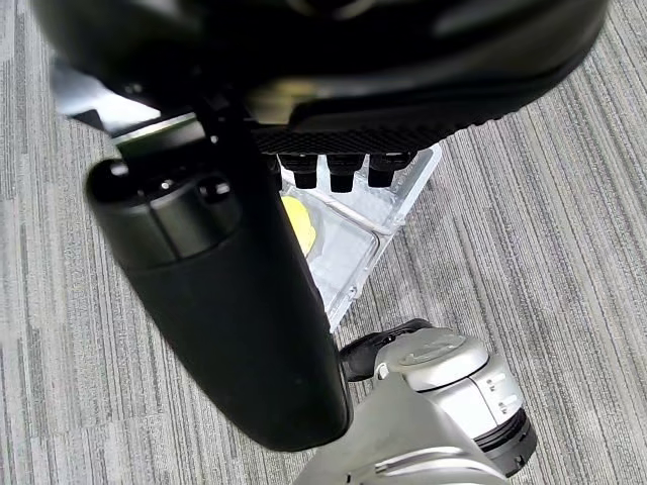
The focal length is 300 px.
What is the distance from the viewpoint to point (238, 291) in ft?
0.209

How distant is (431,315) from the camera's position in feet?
2.029

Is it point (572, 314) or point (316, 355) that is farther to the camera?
point (572, 314)

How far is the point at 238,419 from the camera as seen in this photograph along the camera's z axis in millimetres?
106

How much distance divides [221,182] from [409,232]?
63.4 cm

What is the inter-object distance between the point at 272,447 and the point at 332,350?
5.3cm

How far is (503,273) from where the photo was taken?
2.019ft

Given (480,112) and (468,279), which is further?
(468,279)

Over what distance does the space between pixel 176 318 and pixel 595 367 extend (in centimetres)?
75.5

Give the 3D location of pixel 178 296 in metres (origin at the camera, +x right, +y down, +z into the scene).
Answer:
(-0.029, 0.009, 0.062)

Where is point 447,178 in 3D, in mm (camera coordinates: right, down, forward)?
(271, -164, 667)

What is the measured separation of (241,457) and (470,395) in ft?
1.853

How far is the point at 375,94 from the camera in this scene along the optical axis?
2.16 inches

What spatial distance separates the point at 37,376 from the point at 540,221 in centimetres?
116.6

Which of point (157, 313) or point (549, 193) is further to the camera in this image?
point (549, 193)

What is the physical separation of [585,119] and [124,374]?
1146 millimetres

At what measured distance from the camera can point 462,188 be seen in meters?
0.659

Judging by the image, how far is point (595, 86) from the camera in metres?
0.659

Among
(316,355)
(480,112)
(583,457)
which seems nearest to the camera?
(480,112)

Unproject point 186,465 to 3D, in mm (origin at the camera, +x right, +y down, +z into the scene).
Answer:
(-281, 436, 626)

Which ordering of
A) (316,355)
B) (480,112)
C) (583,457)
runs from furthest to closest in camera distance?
(583,457) → (316,355) → (480,112)

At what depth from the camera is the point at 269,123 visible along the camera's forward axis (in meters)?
0.064

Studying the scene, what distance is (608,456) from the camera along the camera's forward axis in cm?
53.0
